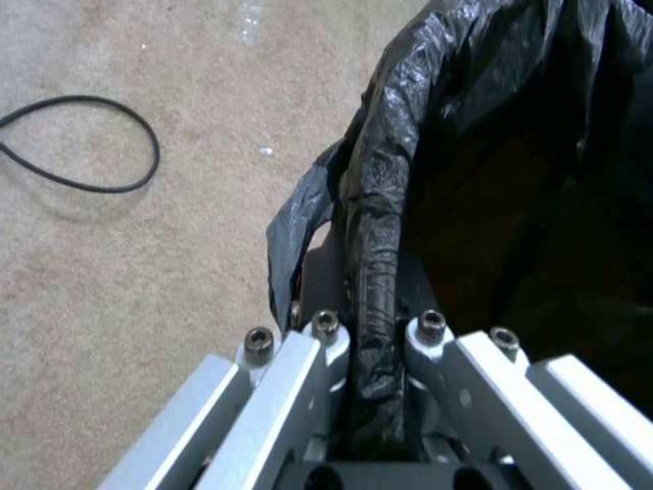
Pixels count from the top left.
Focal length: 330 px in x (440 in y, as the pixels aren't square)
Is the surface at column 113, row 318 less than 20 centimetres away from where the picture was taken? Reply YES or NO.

NO

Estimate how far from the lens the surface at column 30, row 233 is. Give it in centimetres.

41.5 centimetres

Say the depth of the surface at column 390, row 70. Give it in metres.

0.117 metres

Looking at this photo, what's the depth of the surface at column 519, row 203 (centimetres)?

18.7 centimetres

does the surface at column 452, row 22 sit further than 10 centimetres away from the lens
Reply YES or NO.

YES

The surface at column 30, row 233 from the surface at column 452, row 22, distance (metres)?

0.515 metres

